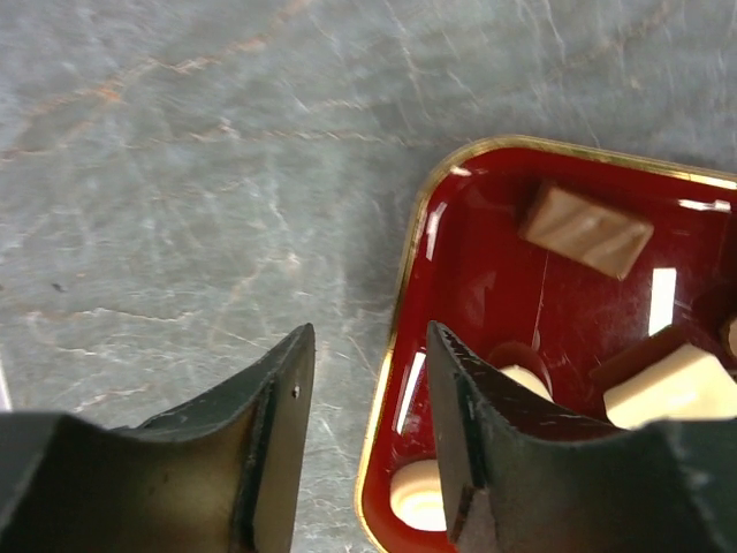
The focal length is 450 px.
Prompt: Which way should the gripper move sideways to back away from the chocolate located at (602, 236), left or right, from the camera's view?
Response: Left

Prompt: A puck slides from the chocolate located at (602, 236) horizontally toward the left border of the image. Will it go over the image's central vertical line?
Response: Yes

